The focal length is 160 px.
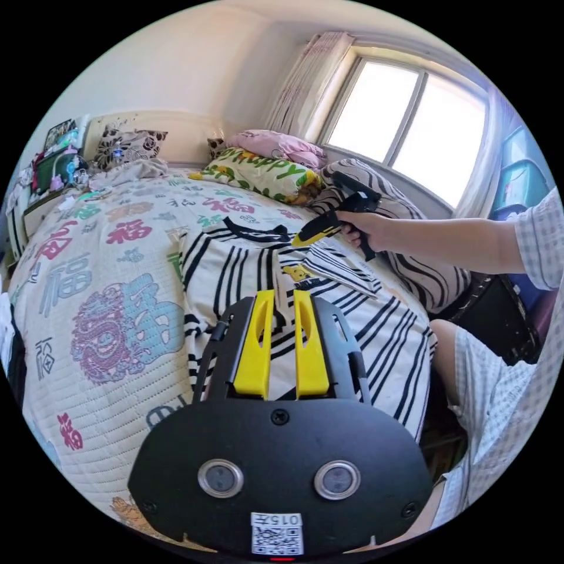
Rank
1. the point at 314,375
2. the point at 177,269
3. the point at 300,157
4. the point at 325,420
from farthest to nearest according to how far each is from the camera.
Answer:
the point at 300,157, the point at 177,269, the point at 314,375, the point at 325,420

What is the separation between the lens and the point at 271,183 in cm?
101.1

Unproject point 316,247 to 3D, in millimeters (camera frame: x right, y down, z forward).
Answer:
(113, -147, 574)

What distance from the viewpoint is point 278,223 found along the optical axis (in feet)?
2.232

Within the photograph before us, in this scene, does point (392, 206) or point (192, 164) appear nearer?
point (392, 206)

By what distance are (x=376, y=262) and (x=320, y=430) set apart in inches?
33.88

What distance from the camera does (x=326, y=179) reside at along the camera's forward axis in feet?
3.382

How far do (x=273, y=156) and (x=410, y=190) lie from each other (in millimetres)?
1152

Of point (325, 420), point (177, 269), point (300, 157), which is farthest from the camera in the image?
point (300, 157)

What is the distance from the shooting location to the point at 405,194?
0.993 metres

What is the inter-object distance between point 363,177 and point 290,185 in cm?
48.6

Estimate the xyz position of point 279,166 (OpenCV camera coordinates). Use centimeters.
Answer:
(-4.0, -88.0, 100.4)

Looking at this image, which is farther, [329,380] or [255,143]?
[255,143]

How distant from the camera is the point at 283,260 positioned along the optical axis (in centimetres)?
41.7

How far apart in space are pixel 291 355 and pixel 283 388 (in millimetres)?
50

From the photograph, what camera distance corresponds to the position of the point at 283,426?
43 millimetres

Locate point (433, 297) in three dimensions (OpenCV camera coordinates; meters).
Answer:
(0.742, 0.047, 0.624)

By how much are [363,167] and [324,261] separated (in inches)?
37.26

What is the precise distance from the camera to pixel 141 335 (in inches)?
6.49

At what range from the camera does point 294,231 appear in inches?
26.10

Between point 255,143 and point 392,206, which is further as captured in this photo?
point 255,143

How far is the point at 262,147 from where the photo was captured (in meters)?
1.046

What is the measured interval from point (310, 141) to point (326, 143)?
0.662 ft
